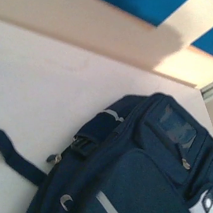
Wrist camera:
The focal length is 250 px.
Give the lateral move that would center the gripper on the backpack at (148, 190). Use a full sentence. With respect to the gripper tips, the lateral displacement of the backpack at (148, 190) is 1.9 inches right.
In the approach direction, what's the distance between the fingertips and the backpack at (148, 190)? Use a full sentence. The forward offset of the backpack at (148, 190) from the gripper's fingertips along the gripper's axis is 7.3 inches.
